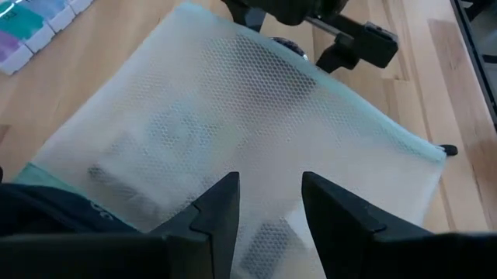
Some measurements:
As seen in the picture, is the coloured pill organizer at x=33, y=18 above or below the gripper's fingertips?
Above.

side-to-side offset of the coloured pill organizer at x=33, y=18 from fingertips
Left by 23.4 cm.

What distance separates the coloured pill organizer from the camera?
25.7 cm.

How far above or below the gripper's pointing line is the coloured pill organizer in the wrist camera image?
Up by 8.7 cm.

